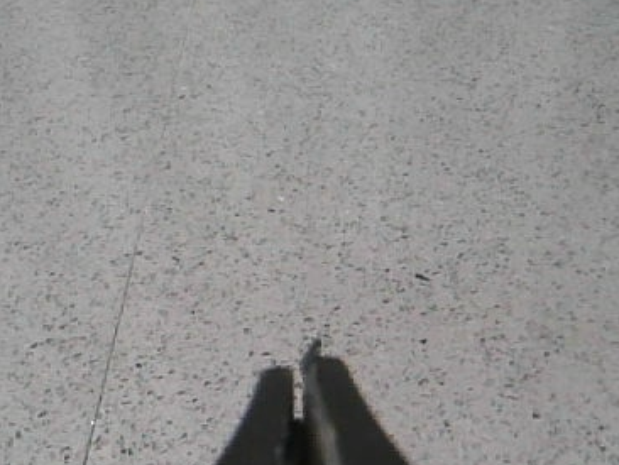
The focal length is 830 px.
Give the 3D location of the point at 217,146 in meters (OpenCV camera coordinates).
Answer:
(-0.047, -0.044, 0.424)

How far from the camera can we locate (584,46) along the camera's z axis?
0.469 meters

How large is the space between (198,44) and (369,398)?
281 mm

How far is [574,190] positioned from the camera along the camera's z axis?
37.9 cm

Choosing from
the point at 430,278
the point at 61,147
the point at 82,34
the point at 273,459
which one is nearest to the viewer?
the point at 273,459

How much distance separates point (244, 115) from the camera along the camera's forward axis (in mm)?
444

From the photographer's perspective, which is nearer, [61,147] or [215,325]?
[215,325]

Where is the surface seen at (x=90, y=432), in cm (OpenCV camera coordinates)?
(-7.8, 7.1, 30.0)

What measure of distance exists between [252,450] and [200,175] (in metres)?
0.326

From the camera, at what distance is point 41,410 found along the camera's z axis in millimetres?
309

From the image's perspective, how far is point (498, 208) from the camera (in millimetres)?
373

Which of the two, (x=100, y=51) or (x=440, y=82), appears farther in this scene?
(x=100, y=51)

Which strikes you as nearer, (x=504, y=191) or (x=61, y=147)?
(x=504, y=191)

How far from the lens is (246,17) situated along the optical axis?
526 mm

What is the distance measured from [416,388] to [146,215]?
15.5cm

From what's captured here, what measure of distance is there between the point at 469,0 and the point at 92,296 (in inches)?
12.16

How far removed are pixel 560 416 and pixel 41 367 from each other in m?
0.193

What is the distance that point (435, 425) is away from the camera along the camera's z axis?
0.962ft

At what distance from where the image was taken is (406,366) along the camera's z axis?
0.312 meters

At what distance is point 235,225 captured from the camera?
0.378 meters

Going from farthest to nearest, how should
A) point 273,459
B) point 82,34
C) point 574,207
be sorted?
point 82,34, point 574,207, point 273,459

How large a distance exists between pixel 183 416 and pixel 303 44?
0.265 metres

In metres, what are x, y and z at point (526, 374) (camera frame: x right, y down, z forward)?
(0.078, 0.051, 0.306)
